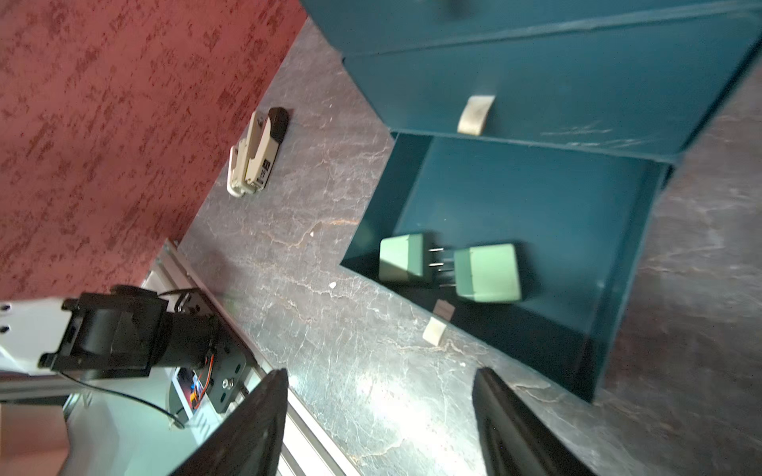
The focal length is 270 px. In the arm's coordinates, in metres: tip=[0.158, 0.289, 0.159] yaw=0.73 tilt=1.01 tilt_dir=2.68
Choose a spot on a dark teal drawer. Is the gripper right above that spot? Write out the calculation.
Dark teal drawer: pixel (623, 90)
Going straight down, the gripper lands at: (473, 376)
Gap right in the image ≈ 0.105 m
Gap up in the image ≈ 0.106 m
Image right, in the arm's axes = (cos(yaw), sin(yaw)) = (cos(0.73), sin(0.73)) = (0.745, 0.667)
Image up, in the arm's axes = (-sin(yaw), cos(yaw)) = (-0.667, 0.745)
Move = gap right × image right + gap up × image up = 0.105 × (0.745, 0.667) + 0.106 × (-0.667, 0.745) = (0.008, 0.149) m
Goal = tip + move = (0.158, 0.289) + (0.008, 0.149) = (0.166, 0.438) m
Distance to move = √(0.008² + 0.149²) = 0.149 m
Lined up (within 0.02 m)? 0.149 ≥ 0.02, so no
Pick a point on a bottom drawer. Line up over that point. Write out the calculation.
Bottom drawer: pixel (567, 204)
Going straight down, the gripper lands at: (473, 376)
Gap right in the image ≈ 0.092 m
Gap up in the image ≈ 0.118 m
Image right, in the arm's axes = (cos(yaw), sin(yaw)) = (cos(0.73), sin(0.73)) = (0.745, 0.667)
Image up, in the arm's axes = (-sin(yaw), cos(yaw)) = (-0.667, 0.745)
Move = gap right × image right + gap up × image up = 0.092 × (0.745, 0.667) + 0.118 × (-0.667, 0.745) = (-0.010, 0.149) m
Goal = tip + move = (0.158, 0.289) + (-0.010, 0.149) = (0.148, 0.438) m
Distance to move = √((-0.010)² + 0.149²) = 0.149 m
Already lined up (within 0.02 m)? 0.149 ≥ 0.02, so no
